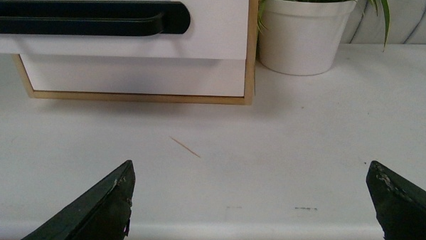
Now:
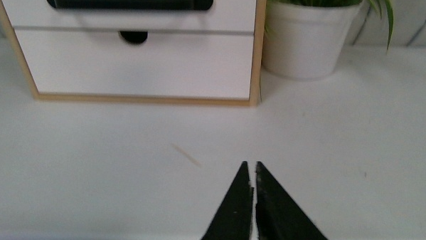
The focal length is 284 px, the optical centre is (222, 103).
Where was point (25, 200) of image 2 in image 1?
[23, 192]
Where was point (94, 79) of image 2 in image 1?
[92, 75]
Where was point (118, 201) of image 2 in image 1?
hidden
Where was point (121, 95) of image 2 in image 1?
[120, 91]
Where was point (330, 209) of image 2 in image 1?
[329, 197]
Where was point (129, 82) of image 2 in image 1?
[128, 78]
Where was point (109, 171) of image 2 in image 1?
[108, 164]
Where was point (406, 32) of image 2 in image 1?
[402, 29]
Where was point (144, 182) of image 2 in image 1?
[142, 174]
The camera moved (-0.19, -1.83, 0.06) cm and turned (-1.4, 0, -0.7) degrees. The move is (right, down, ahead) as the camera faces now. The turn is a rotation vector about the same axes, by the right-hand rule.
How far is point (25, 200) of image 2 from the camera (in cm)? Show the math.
Match in image 1: (23, 192)
Lens distortion: small
Without the rotation = (23, 192) rotated by (1.4, 0, 0.7) degrees = (23, 182)
Shift in y = 182 - 200 = -18 px
Pixels from centre = 182 - 103 = 79 px
Depth = (focal length · move down - pixels from centre · move ahead) / shift = (284 · (-1.83) - 79 · 0.06) / (-18) = (-519.72 - 4.74) / (-18) = -524.46 / (-18) = 29.1 cm
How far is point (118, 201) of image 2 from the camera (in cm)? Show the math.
Match in image 1: hidden, so can't triangulate
Depth ≈ 28.9 cm
